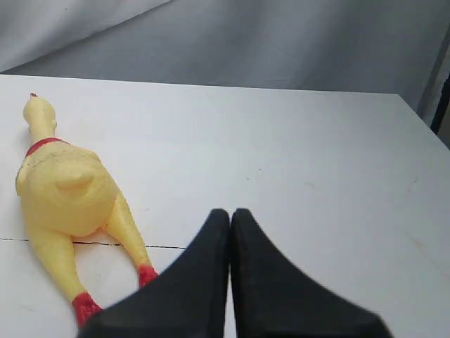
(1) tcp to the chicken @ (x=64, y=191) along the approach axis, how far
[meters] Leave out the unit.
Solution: 0.17
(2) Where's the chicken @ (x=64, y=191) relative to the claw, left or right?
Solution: left
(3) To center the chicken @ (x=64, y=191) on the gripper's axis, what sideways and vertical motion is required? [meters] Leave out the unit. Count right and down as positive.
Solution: -0.14, 0.06
